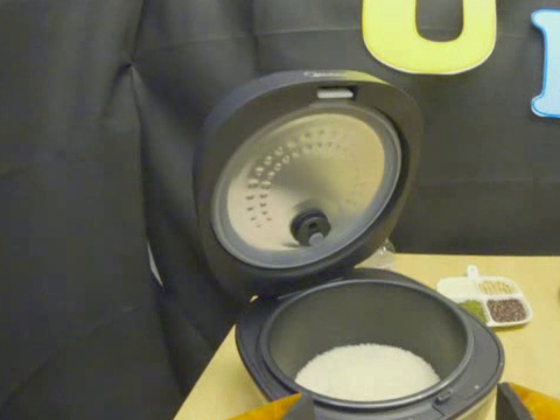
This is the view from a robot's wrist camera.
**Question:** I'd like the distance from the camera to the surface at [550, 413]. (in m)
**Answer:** 0.085 meters.

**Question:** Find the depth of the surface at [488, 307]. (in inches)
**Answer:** 22.7 inches.

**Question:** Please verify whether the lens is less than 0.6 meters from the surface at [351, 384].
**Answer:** Yep.

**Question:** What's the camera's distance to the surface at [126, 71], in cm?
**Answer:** 80.0 centimeters.

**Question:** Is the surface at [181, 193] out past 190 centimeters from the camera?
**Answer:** Nope.

